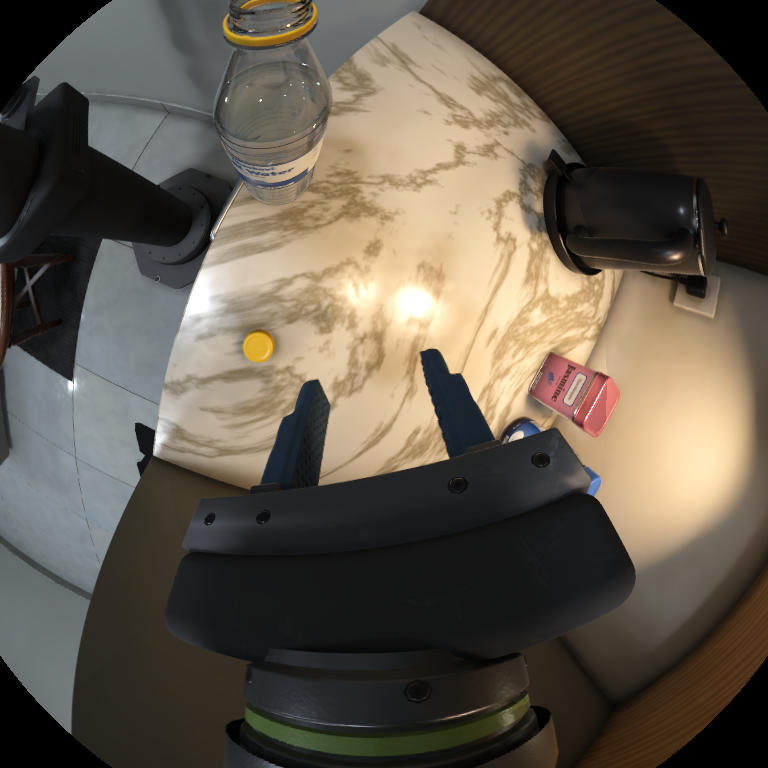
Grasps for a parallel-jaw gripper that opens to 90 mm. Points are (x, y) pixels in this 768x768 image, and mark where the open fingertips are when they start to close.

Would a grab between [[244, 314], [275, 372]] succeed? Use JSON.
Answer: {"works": true}

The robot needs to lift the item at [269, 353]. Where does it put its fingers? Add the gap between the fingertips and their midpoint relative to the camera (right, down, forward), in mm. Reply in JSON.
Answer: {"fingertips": [[236, 333], [282, 354]], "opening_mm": 52, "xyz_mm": [-121, -39, 257]}

